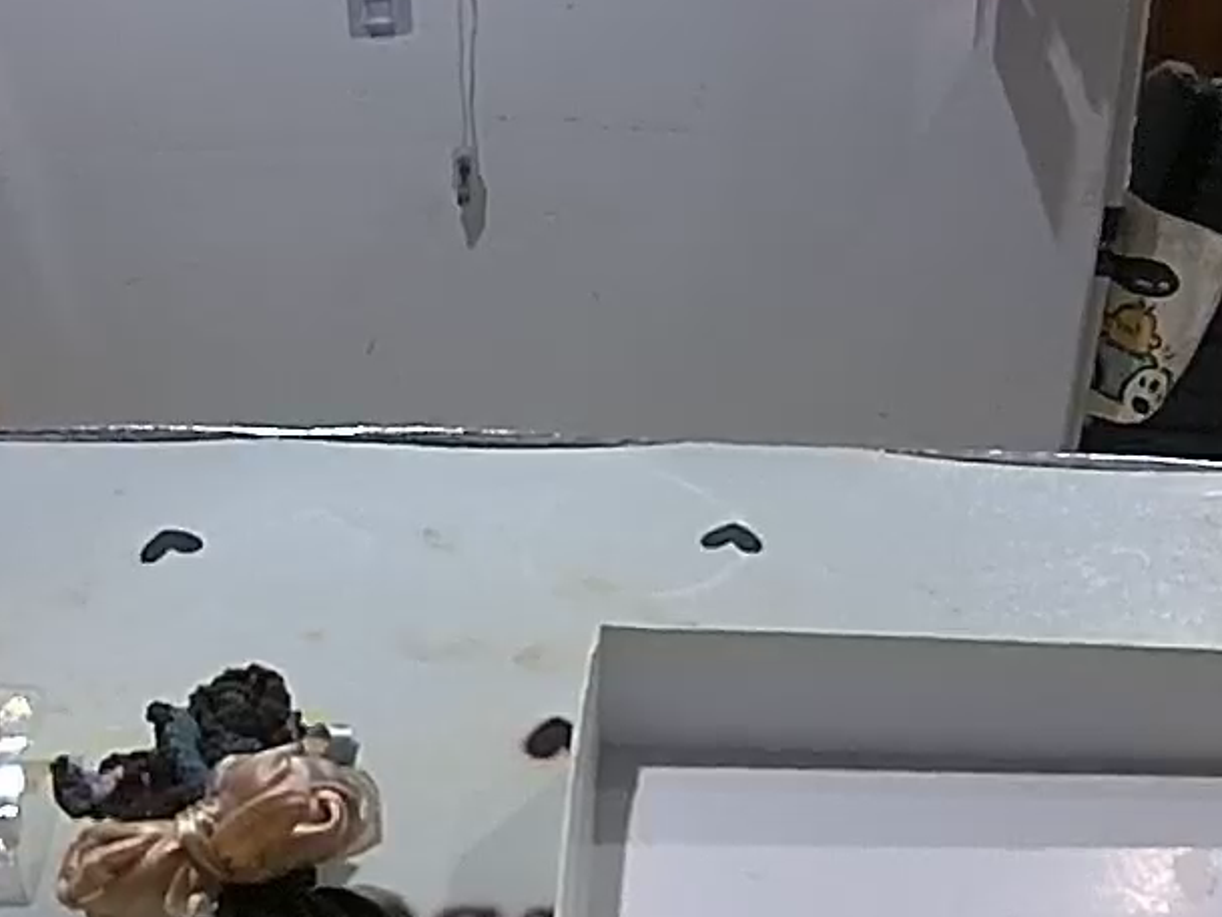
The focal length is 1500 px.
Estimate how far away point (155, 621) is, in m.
0.624
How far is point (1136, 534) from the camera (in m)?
0.702
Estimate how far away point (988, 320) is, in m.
1.367
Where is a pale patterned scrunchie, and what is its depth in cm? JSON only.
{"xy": [273, 813], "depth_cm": 41.9}
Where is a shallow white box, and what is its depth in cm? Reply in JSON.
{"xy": [829, 877], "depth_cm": 49.0}
